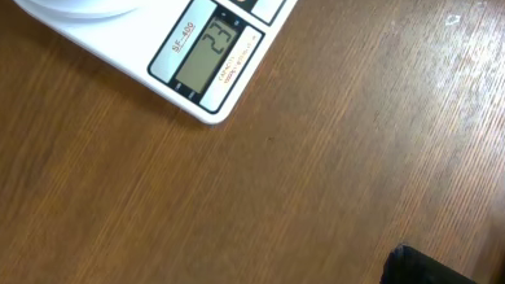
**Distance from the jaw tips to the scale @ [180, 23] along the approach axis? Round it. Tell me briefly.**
21 cm ahead.

